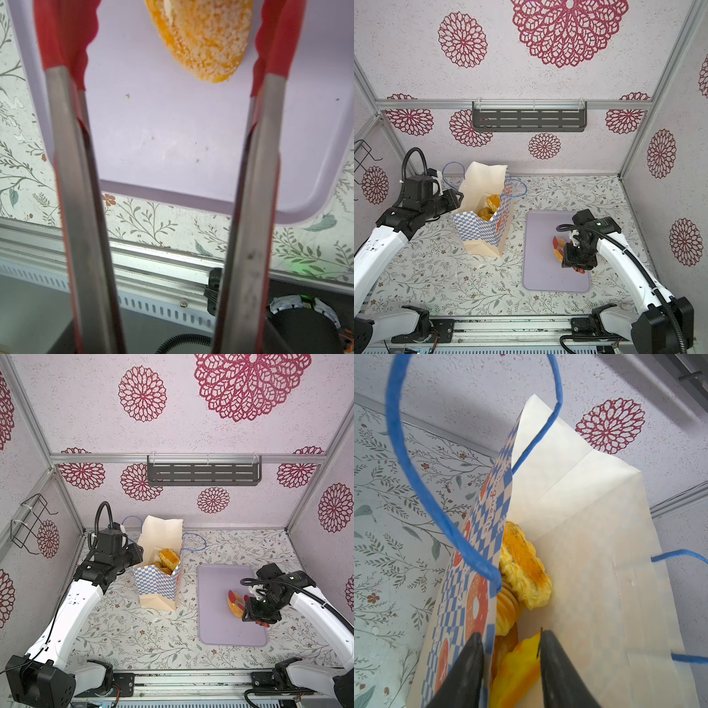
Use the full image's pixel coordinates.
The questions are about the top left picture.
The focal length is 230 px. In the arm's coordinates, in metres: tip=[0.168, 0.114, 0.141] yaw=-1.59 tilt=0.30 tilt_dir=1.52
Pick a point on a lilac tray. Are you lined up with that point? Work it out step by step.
Lilac tray: at (163, 134)
Going straight down, the gripper lands at: (209, 157)
Offset right in the picture ≈ -0.042 m
Offset up in the picture ≈ 0.017 m
Picture right, in the arm's axes = (cos(yaw), sin(yaw)) = (cos(-1.59), sin(-1.59)) = (-0.019, -1.000)
Picture up, in the arm's axes = (-sin(yaw), cos(yaw)) = (1.000, -0.019)
Move = offset right × picture right + offset up × picture up = -0.042 × (-0.019, -1.000) + 0.017 × (1.000, -0.019) = (0.018, 0.042) m
Target = tip + move = (0.168, 0.114) + (0.018, 0.042) = (0.186, 0.156) m
Distance to move = √(0.018² + 0.042²) = 0.046 m
Lined up (within 0.02 m)? 0.046 ≥ 0.02, so no
